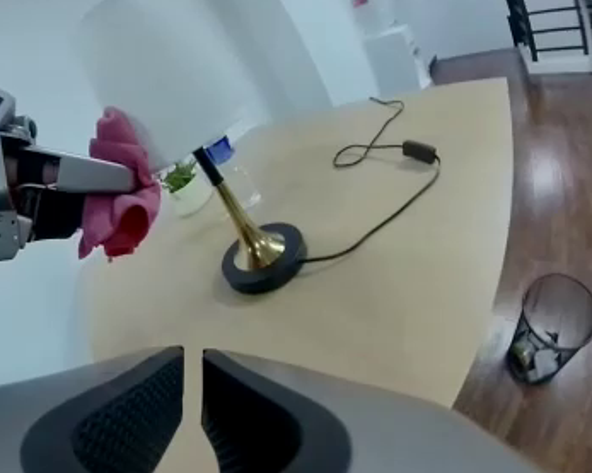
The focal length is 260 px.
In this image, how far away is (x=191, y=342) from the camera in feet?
1.017

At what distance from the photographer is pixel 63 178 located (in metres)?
0.139

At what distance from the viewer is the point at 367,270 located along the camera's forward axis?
0.319 metres

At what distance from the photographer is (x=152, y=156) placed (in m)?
0.204

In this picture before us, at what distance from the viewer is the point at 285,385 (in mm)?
80

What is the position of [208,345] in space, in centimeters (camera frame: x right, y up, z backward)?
(-10.2, -14.1, -30.1)

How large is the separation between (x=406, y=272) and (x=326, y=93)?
1187 mm

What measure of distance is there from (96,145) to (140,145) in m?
0.045

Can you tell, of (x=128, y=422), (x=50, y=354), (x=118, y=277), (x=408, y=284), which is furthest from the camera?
(x=50, y=354)

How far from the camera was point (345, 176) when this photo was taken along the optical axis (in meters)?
0.501

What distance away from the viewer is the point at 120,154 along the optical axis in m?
0.182

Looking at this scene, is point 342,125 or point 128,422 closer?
point 128,422

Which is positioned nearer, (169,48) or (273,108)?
(169,48)

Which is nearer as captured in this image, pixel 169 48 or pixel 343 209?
pixel 169 48

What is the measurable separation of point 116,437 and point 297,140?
799 mm

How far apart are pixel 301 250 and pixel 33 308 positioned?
3.222ft

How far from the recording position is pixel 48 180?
133mm

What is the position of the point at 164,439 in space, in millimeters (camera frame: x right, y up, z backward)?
(-45, -85, -80)

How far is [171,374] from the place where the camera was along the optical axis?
8.6 centimetres

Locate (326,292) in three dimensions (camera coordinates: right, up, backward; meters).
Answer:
(0.037, -0.065, -0.313)

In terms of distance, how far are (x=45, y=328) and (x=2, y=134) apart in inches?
38.93

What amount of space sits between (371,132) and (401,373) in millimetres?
538

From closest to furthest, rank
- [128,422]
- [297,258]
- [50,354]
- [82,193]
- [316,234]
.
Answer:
[128,422] → [82,193] → [297,258] → [316,234] → [50,354]
